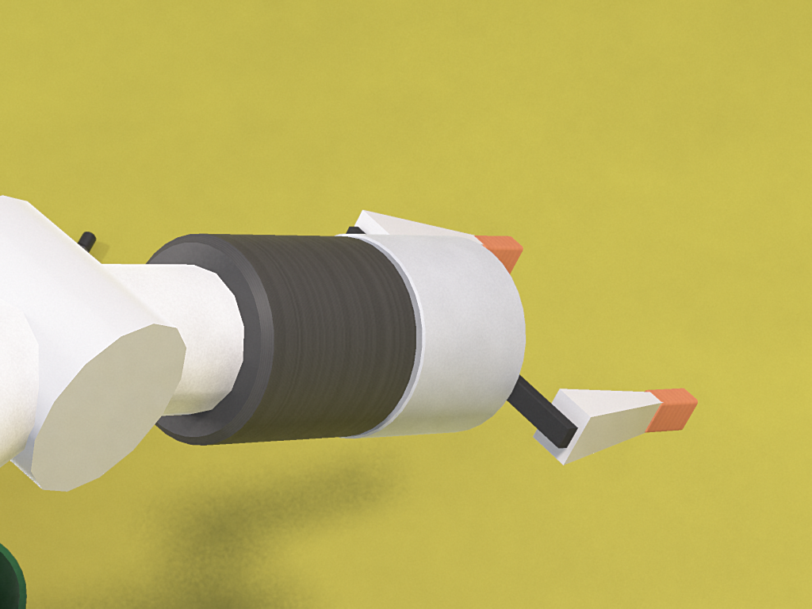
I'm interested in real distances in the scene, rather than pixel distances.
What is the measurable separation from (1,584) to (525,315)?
0.319 m

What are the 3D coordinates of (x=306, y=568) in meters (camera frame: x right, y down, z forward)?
(-0.047, 0.124, 1.331)

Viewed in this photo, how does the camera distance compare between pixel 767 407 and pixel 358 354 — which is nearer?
pixel 358 354

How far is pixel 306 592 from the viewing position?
132.4cm

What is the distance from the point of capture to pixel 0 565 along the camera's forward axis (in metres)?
1.231

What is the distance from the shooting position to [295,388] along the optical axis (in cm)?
95.3

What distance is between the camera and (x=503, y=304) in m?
1.033

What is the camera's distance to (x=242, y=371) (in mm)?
945

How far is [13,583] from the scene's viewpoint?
122.6cm

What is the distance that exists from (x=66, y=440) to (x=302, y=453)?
19.24 inches

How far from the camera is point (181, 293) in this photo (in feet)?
3.051

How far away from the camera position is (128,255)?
4.713 feet

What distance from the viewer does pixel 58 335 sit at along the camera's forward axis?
871 mm

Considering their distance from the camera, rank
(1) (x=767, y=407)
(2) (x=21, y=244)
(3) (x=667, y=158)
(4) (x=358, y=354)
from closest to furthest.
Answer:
(2) (x=21, y=244) → (4) (x=358, y=354) → (1) (x=767, y=407) → (3) (x=667, y=158)

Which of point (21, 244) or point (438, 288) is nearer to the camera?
point (21, 244)

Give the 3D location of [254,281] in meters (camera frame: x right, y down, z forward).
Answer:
(-0.050, -0.007, 0.943)

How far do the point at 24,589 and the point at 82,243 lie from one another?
0.266 metres

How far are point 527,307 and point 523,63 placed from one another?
0.161 meters

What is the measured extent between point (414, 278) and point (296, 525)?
1.201 ft

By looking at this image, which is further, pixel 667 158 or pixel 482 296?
pixel 667 158

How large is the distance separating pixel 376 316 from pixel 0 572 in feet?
1.065

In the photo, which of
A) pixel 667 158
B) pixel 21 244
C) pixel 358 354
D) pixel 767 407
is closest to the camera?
pixel 21 244

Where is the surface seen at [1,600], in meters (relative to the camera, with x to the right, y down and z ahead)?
(-0.177, 0.130, 1.249)
